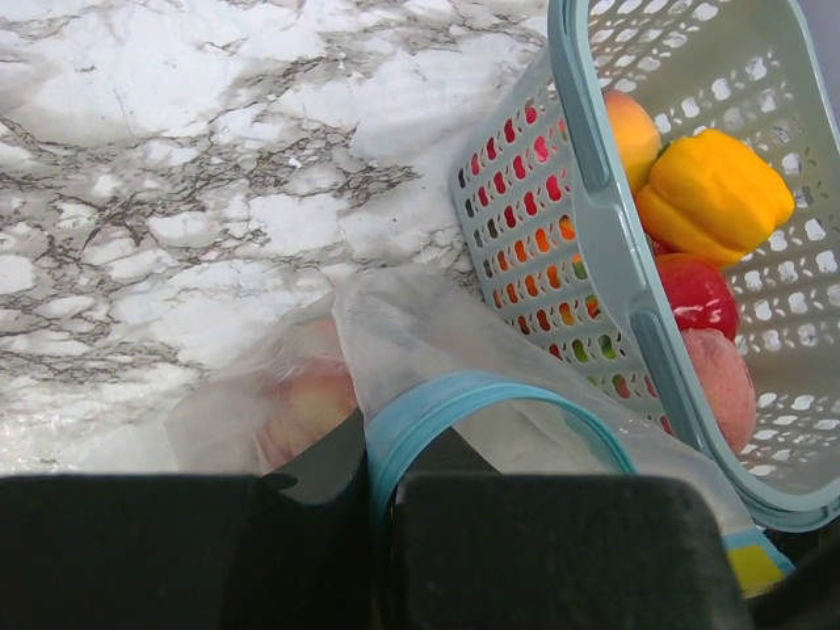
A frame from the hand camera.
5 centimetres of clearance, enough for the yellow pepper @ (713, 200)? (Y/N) N
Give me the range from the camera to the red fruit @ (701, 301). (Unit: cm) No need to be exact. About 30 centimetres
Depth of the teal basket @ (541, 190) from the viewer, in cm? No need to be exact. About 28 centimetres
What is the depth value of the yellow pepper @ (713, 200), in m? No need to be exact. About 0.31 metres
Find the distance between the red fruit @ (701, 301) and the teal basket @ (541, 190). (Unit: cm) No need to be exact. About 12 centimetres
